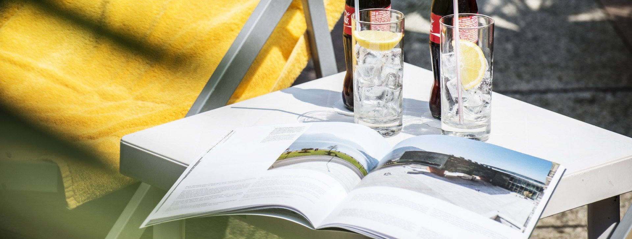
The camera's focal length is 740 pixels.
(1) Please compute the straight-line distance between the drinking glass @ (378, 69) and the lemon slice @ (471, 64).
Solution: roughly 10.5 centimetres
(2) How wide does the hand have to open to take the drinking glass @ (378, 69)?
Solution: roughly 5.7 centimetres
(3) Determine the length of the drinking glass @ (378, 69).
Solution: roughly 14.5 centimetres
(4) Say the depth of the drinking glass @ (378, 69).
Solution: roughly 83.8 centimetres
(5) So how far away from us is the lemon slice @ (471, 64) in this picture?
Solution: roughly 80.1 centimetres
